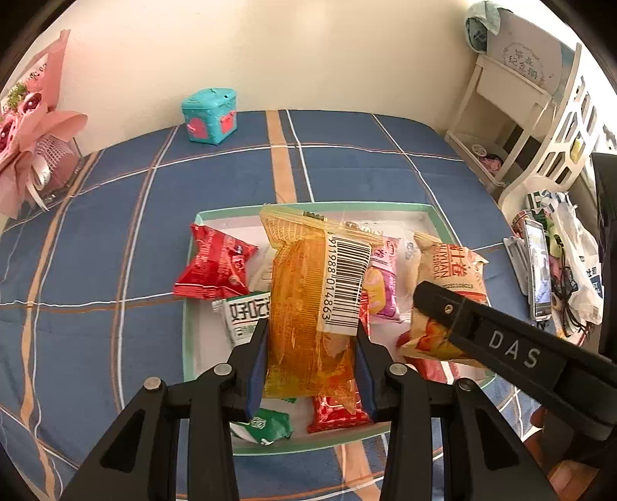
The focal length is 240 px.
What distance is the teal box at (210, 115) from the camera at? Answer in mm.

294 mm

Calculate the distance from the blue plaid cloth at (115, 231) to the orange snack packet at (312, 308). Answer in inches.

12.1 in

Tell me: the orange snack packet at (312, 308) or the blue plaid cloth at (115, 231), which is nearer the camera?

the orange snack packet

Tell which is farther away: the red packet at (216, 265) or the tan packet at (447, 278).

the red packet

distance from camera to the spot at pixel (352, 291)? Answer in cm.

10.2 cm

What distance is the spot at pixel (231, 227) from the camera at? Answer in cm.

25.6 cm

